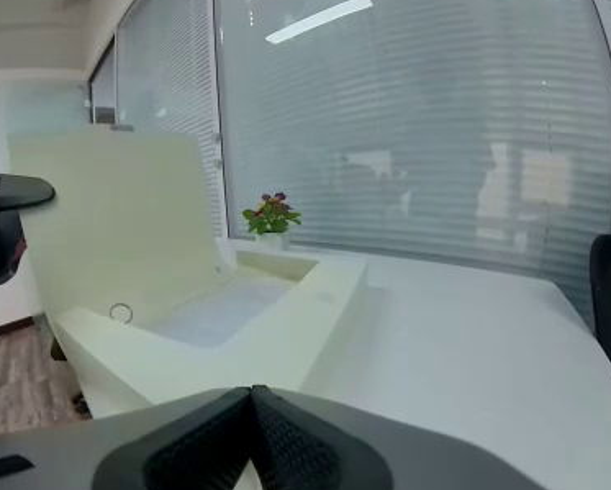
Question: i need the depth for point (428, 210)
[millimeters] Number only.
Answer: 548

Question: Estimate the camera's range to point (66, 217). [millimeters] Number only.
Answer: 198

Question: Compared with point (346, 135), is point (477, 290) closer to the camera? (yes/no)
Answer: Yes

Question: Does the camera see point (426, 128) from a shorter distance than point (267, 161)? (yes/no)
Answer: Yes

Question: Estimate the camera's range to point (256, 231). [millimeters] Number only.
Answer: 540

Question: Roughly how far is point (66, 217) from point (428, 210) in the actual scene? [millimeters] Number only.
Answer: 644

